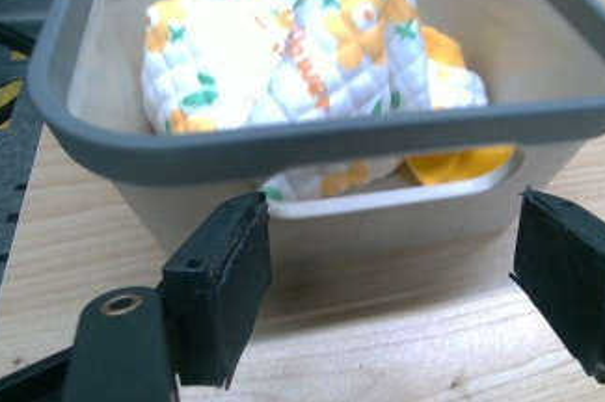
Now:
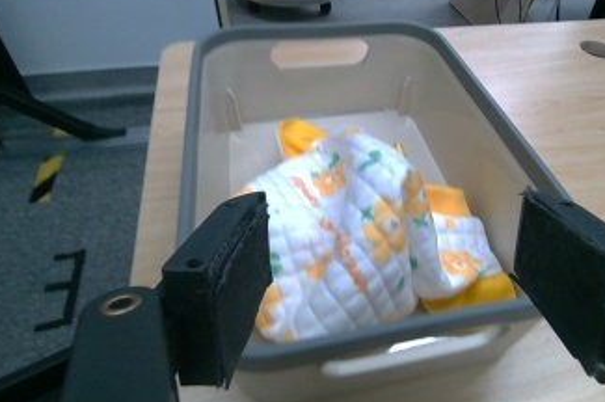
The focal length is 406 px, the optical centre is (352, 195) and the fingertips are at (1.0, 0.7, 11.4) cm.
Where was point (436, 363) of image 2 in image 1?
[422, 226]
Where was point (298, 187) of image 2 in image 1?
[251, 17]
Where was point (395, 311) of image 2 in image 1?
[370, 165]
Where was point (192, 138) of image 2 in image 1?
out of view
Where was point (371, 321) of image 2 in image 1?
[339, 172]
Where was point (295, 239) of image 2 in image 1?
[239, 60]
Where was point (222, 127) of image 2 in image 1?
out of view
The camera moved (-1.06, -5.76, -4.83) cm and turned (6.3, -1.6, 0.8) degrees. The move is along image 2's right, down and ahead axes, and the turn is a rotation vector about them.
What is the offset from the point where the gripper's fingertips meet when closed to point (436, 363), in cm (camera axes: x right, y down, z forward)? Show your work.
Match in image 1: (422, 226)
Lens distortion: small
Without the rotation = (422, 226) rotated by (-6.3, 1.6, -0.8) degrees = (436, 271)
Disparity in y = 271 - 363 = -92 px
Pixels from centre = 271 - 195 = 76 px
Depth = (focal length × move down - pixels from centre × move ahead) / disparity = (406 × (-5.76) - 76 × (-4.83)) / (-92) = (-2338.56 - (-367.08)) / (-92) = -1971.48 / (-92) = 21.4 cm
Right of the camera = (x - centre x) × depth / focal length = (436 - 352) × 21.4 / 406 = 4.4 cm
Down from the camera = (y - centre y) × depth / focal length = (363 - 195) × 21.4 / 406 = 8.9 cm
Offset = (right, down, depth) - fingertips = (4.4, 8.9, 21.4) - (1.0, 0.7, 11.4) = (3.4, 8.2, 10.0) cm
Between the fingers? no
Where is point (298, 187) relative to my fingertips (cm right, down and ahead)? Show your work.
Match in image 1: (251, 17)
Lens distortion: small
Without the rotation = (251, 17) rotated by (-6.3, 1.6, -0.8) degrees = (265, 70)
Disparity in y = 70 - 187 = -117 px
Pixels from centre = 70 - 195 = -125 px
Depth = (focal length × move down - pixels from centre × move ahead) / disparity = (406 × (-5.76) - (-125) × (-4.83)) / (-117) = (-2338.56 - 603.75) / (-117) = -2942.31 / (-117) = 25.1 cm
Right of the camera = (x - centre x) × depth / focal length = (298 - 352) × 25.1 / 406 = -3.3 cm
Down from the camera = (y - centre y) × depth / focal length = (187 - 195) × 25.1 / 406 = -0.5 cm
Offset = (right, down, depth) - fingertips = (-3.3, -0.5, 25.1) - (1.0, 0.7, 11.4) = (-4.3, -1.2, 13.7) cm
Between the fingers? no
